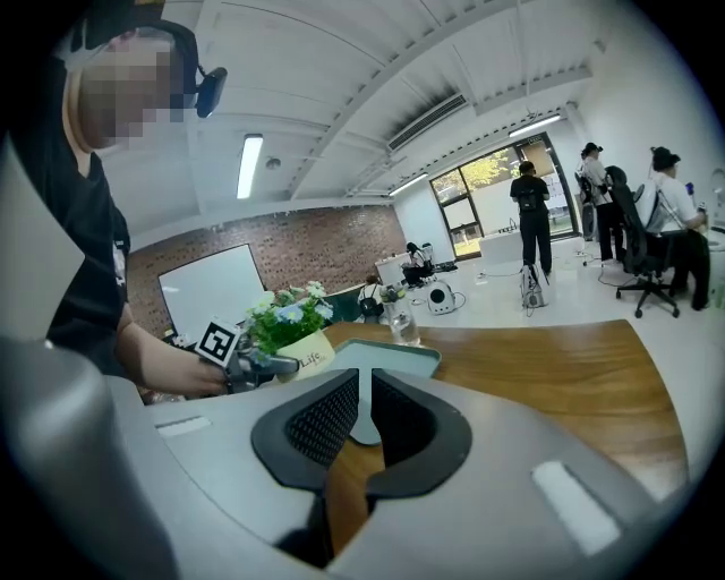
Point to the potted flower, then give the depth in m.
(288, 330), 0.29 metres
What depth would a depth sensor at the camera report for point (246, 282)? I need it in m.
Approximately 1.86 metres
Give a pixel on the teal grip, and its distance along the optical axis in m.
I don't see any teal grip in this image.
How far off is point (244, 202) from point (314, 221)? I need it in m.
Approximately 1.47 metres
